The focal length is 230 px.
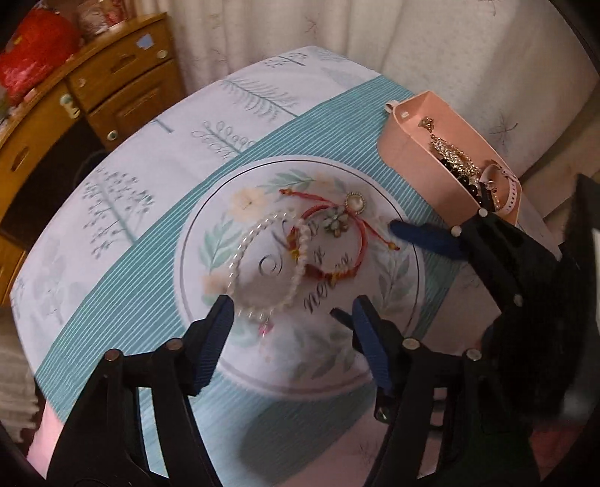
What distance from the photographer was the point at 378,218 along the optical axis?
19.6 centimetres

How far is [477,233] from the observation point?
120mm

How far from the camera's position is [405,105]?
206mm

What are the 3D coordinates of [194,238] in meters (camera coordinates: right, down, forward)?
(-0.083, 0.000, 0.177)

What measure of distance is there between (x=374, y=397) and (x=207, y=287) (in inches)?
6.24

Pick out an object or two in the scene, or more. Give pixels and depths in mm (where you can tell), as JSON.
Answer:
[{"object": "pearl bracelet", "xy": [239, 255]}, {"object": "teal band", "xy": [123, 263]}, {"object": "gold flower charm", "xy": [335, 224], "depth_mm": 190}, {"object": "pink tray", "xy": [412, 150], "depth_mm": 179}, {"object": "round floral plate", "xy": [318, 350], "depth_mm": 153}, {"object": "red cord bracelet", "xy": [360, 247]}]

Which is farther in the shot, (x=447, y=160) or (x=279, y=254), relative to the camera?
(x=447, y=160)

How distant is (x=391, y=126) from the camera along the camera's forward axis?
0.185m

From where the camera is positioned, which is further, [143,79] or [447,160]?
[143,79]

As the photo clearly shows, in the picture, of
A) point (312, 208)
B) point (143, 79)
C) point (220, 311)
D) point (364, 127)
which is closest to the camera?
point (220, 311)

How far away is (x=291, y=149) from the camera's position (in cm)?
21.7

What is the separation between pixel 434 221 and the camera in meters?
0.201

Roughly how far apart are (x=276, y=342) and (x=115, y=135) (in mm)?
839

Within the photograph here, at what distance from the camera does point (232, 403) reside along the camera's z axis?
133 millimetres

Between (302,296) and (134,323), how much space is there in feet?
0.466

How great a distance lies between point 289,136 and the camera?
0.224 meters

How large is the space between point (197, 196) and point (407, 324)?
213mm

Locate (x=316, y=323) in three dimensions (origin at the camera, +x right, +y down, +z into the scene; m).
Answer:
(0.016, 0.063, 0.161)
